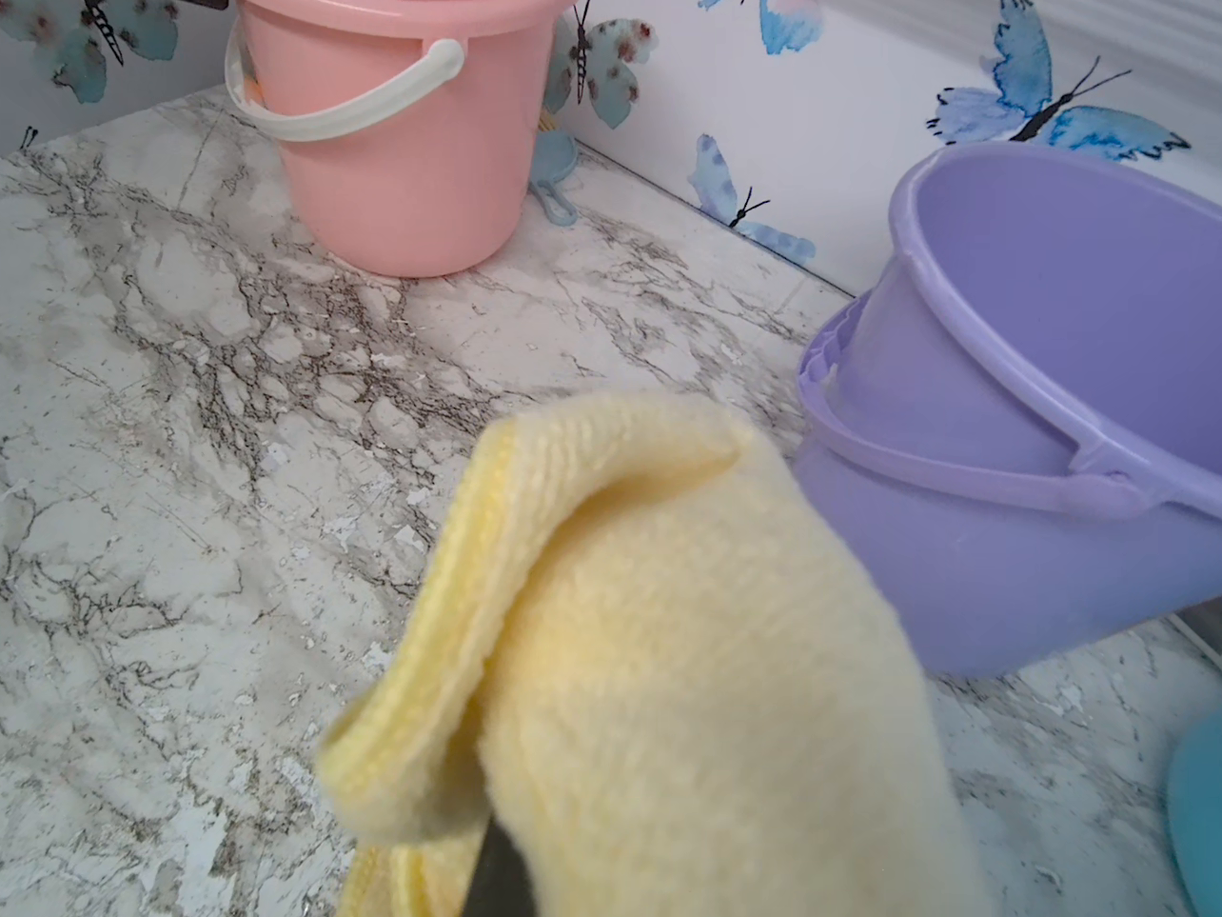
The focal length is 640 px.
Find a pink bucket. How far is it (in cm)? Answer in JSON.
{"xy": [418, 170], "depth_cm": 37.3}
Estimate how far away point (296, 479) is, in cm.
35.0
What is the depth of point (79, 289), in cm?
41.1
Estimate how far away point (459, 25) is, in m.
0.308
